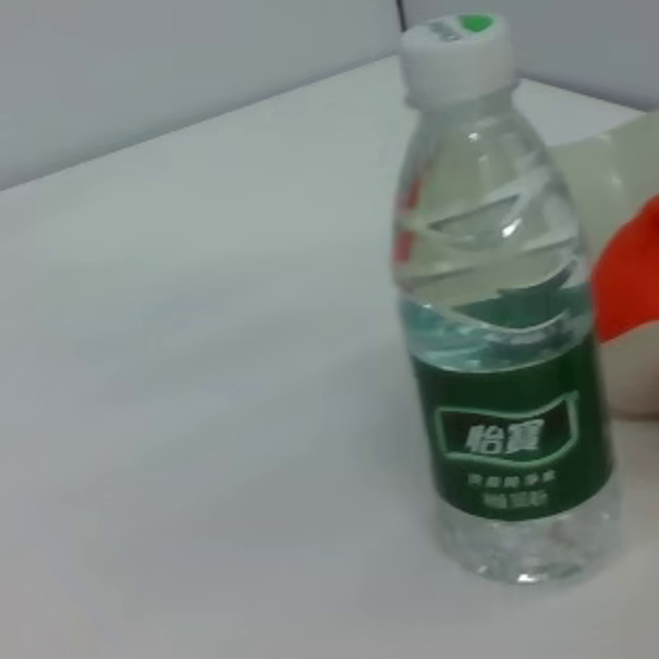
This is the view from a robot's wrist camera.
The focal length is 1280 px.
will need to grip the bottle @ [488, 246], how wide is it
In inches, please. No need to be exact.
2 inches
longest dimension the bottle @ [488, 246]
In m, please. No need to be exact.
0.18 meters
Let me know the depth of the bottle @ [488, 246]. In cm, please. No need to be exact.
37 centimeters
